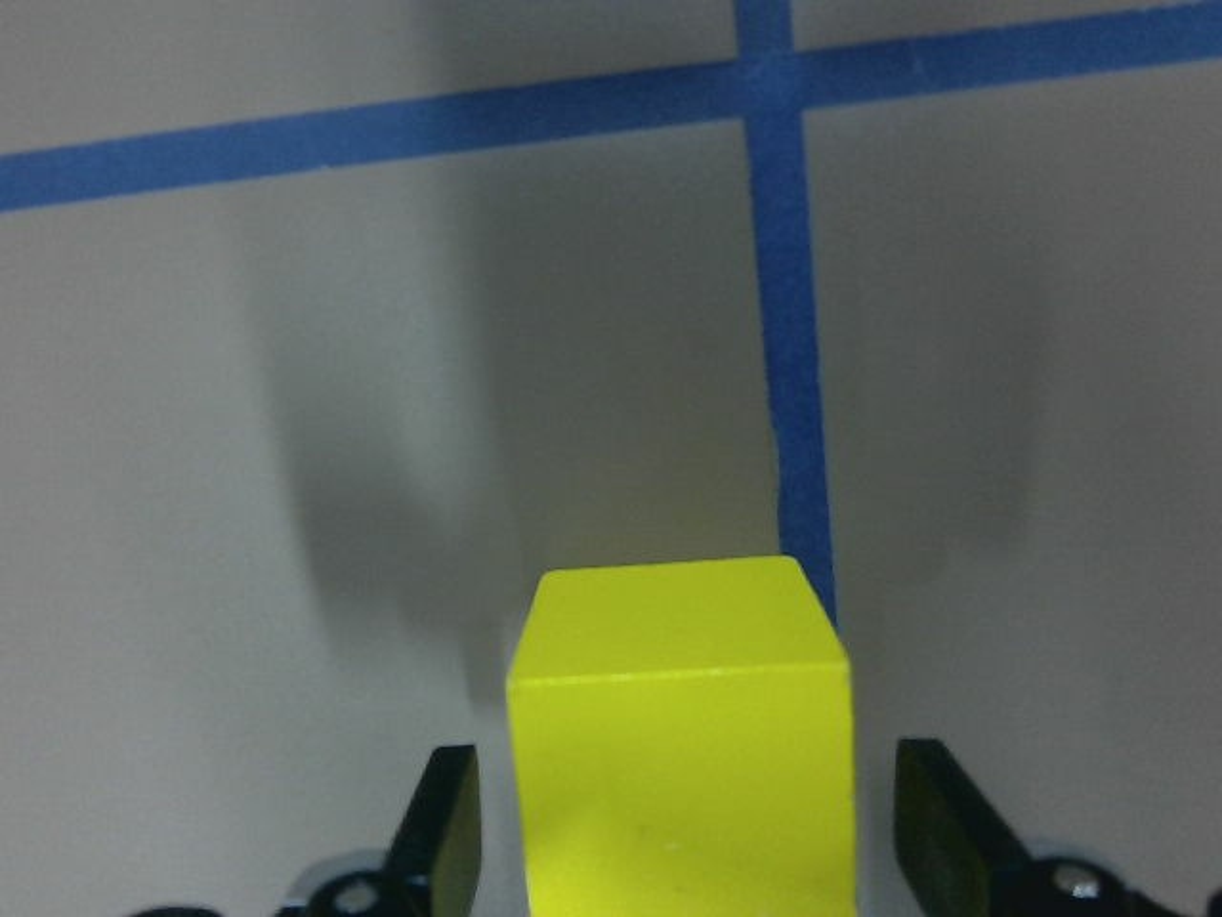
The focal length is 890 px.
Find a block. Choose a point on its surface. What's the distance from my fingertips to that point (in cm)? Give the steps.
Where the fingertips would meet: pixel (684, 779), depth ≈ 16.0 cm
Block: pixel (680, 705), depth ≈ 12.7 cm
Forward = object depth − fingertip depth = 12.7 − 16.0 = -3.3 cm
Right of the fingertips ≈ -0.3 cm
Down from the fingertips ≈ -2.3 cm
Straight-line distance = √(forward² + right² + down²) = √((-3.3)² + (-0.3)² + (-2.3)²) = 4.0 cm
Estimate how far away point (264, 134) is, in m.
0.160
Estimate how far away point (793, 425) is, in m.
0.169
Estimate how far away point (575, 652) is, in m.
0.135
